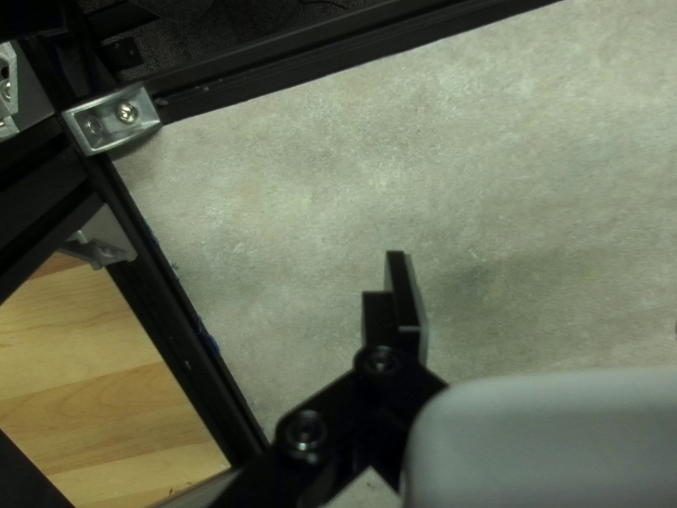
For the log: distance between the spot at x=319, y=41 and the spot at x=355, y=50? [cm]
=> 1.5 cm
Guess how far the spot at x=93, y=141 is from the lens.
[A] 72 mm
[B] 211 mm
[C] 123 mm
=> B
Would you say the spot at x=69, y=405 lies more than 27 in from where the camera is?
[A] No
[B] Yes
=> A
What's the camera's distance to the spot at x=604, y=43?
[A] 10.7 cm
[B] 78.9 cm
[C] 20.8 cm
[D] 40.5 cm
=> C
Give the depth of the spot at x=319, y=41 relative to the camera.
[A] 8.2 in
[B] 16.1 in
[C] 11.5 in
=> A
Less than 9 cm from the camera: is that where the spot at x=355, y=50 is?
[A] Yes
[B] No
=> B
